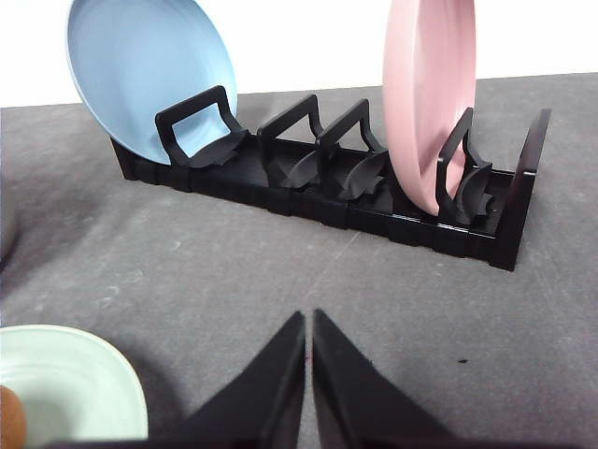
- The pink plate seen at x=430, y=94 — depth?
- Roughly 36.2 cm.
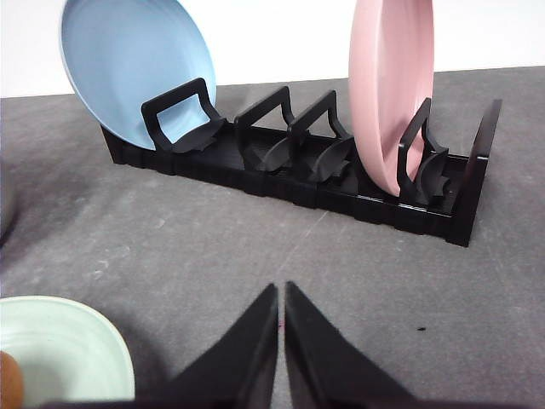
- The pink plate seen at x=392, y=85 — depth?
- Roughly 36.6 cm.
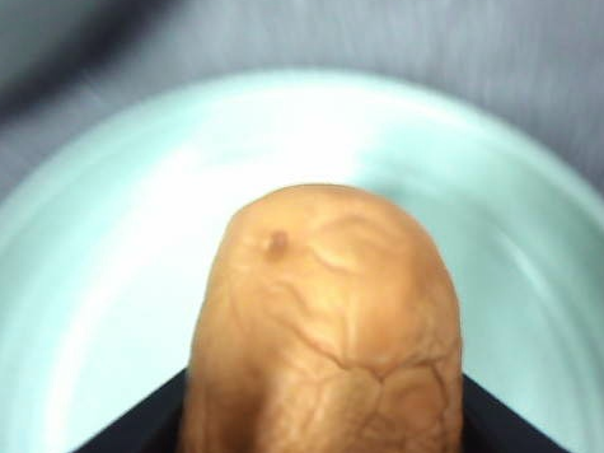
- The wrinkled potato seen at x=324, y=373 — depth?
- Roughly 8.8 cm.
